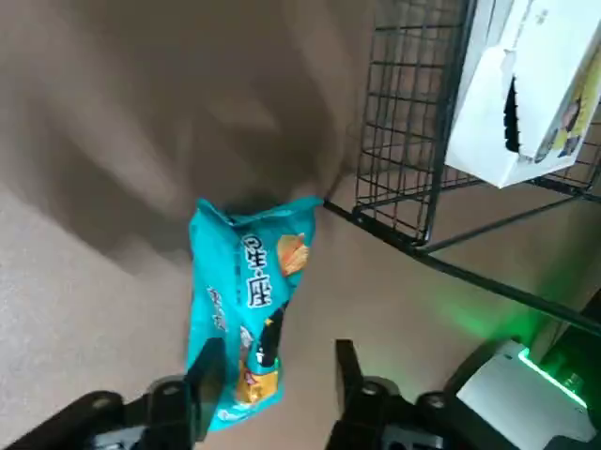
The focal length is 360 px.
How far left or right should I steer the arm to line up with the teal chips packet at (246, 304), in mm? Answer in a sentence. The sideways correction needed to align the end effector with the teal chips packet at (246, 304) is 12 millimetres to the left.
